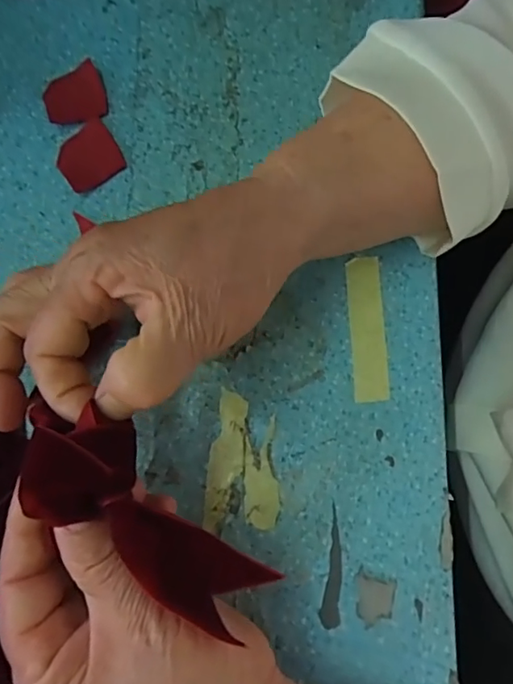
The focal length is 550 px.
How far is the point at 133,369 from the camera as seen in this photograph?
18.8 centimetres

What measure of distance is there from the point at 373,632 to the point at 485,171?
21.9cm

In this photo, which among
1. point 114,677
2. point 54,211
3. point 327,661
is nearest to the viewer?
point 114,677

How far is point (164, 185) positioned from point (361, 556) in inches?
8.61

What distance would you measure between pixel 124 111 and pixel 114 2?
2.84 inches

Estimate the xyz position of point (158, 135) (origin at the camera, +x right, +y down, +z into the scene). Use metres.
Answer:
(-0.055, -0.116, 0.307)

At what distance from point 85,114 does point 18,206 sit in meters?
0.063

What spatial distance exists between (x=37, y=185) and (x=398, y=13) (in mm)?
231

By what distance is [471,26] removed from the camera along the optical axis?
0.242 meters

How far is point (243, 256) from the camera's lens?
0.205 meters

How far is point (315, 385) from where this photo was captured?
28.0 cm

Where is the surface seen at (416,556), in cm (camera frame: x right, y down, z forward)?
(7.7, 10.3, 26.2)

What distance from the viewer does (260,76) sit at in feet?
1.027

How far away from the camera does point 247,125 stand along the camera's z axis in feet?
1.012

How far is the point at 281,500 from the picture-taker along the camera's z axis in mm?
268

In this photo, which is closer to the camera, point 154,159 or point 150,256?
point 150,256

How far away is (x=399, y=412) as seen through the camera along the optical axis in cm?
27.7

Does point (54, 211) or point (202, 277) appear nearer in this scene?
point (202, 277)

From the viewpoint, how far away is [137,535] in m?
0.200

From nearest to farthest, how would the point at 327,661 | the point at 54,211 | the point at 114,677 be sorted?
the point at 114,677, the point at 327,661, the point at 54,211

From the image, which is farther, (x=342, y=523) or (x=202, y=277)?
(x=342, y=523)

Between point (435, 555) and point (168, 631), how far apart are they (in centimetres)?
14.0

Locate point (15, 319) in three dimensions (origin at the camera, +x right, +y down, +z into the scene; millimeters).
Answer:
(-96, -9, 218)
